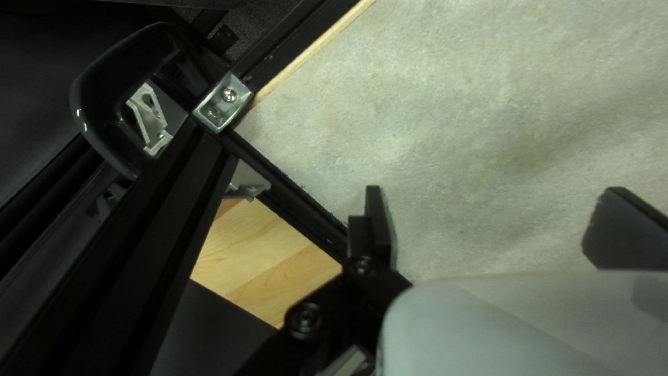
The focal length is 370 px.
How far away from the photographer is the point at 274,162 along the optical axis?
266 mm

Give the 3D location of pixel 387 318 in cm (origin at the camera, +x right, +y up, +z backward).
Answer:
(1.1, -2.7, -7.8)

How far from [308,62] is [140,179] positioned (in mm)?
113

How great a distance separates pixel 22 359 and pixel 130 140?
6.17 inches

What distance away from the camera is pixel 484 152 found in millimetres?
259

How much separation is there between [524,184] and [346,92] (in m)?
0.152

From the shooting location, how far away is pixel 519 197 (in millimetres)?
285

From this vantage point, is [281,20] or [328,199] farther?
[328,199]

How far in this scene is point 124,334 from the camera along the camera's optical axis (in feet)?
0.430

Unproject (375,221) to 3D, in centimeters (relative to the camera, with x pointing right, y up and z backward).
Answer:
(1.4, -1.1, -12.1)

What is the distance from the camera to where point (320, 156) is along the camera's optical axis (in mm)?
262

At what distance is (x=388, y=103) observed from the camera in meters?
0.237

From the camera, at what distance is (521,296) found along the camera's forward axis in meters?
0.076

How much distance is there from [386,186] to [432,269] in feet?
0.356

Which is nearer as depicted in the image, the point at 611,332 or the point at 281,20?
the point at 611,332

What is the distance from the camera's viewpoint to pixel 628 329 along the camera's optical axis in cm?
6.8

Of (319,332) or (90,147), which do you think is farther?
(90,147)
